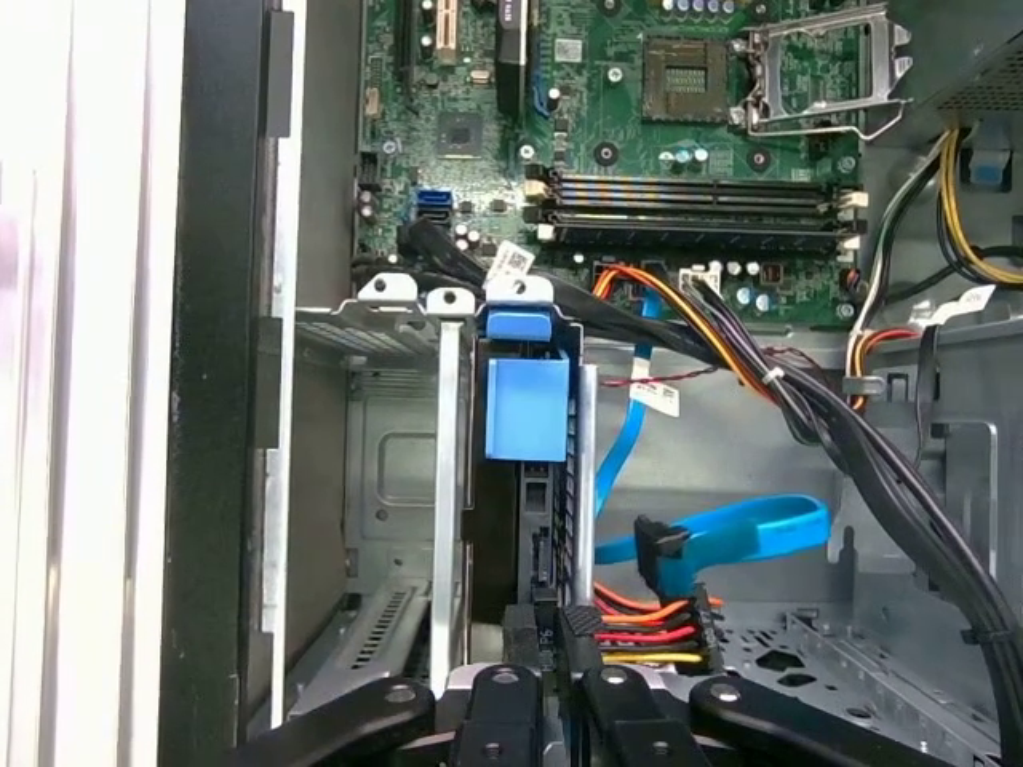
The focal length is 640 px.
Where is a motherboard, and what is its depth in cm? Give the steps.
Position in the image: (569, 128)
Endpoints: (360, 163), (859, 163)
Apparent size = 859 - 360 = 499 px
True size ≈ 24.1 cm
Distance from the camera = focal length × true size / apparent size = 640 × 24.1 / 499 = 30.9 cm
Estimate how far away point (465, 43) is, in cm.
30.7
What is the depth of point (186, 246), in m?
0.15
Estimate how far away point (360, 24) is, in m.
0.31
